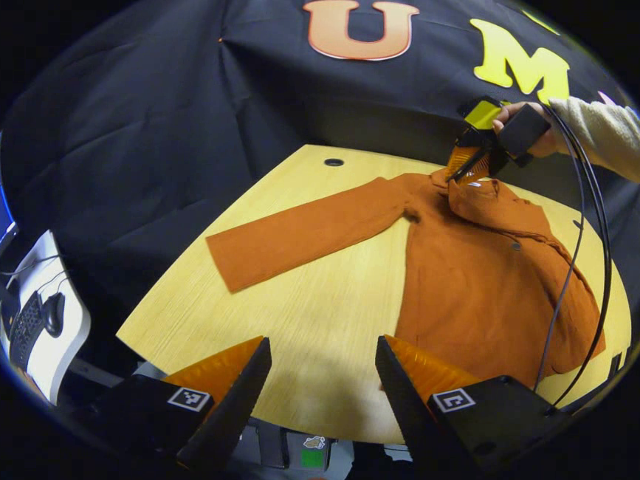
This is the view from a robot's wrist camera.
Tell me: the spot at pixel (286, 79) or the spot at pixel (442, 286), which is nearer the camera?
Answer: the spot at pixel (442, 286)
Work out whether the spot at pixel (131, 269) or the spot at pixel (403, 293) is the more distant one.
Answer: the spot at pixel (131, 269)
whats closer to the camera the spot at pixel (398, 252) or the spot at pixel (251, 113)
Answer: the spot at pixel (398, 252)
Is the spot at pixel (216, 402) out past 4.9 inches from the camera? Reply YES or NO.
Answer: NO
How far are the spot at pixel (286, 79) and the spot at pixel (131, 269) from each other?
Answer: 35.6 inches
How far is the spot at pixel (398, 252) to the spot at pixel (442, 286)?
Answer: 3.7 inches
